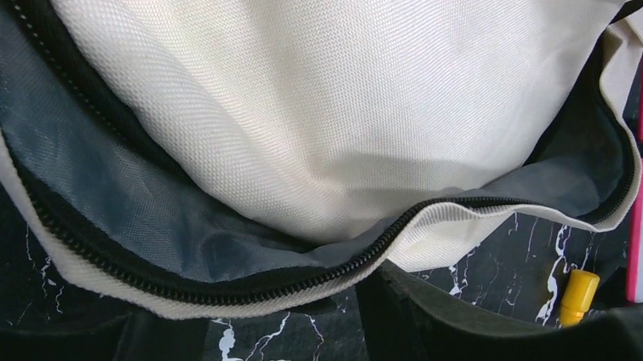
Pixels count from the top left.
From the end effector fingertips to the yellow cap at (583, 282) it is 13.1 inches.
